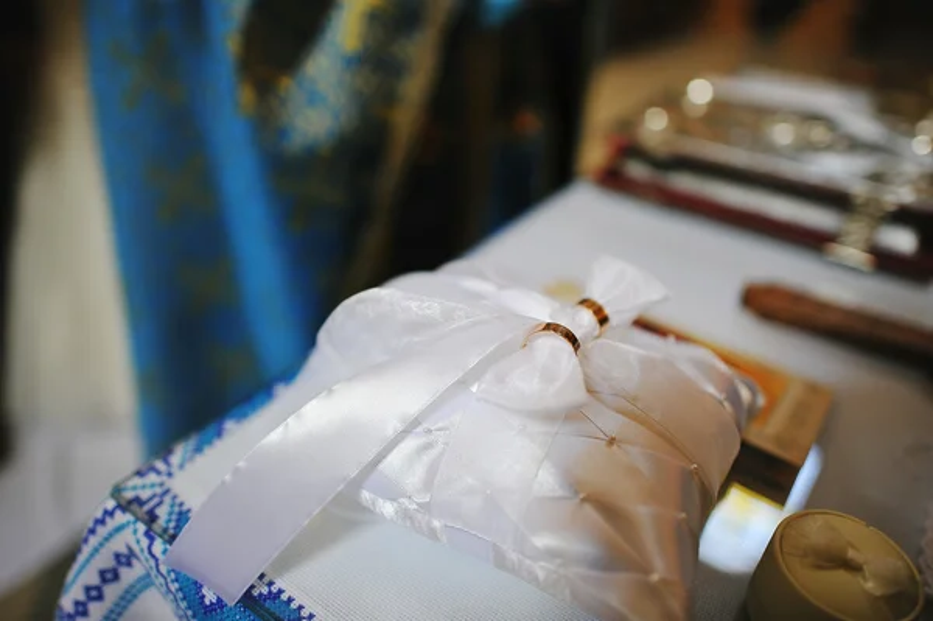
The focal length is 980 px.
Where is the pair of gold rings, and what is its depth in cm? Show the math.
Pixel: (568, 332)
Edges: (523, 343), (608, 313)
Span in the image = √((608 - 523)² + (343 - 313)²) = 90 px
Real span ≈ 3.7 cm
Depth = focal length × real span / span in the image = 980 × 3.7 / 90 = 40.3 cm
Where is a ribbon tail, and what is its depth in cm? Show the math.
Pixel: (321, 458)
Edges: (181, 570), (517, 318)
Span in the image = √((517 - 181)² + (570 - 318)²) = 420 px
Real span ≈ 15.8 cm
Depth = focal length × real span / span in the image = 980 × 15.8 / 420 = 36.9 cm
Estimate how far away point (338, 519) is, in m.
0.39
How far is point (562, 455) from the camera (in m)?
0.35
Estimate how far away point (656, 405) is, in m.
0.38
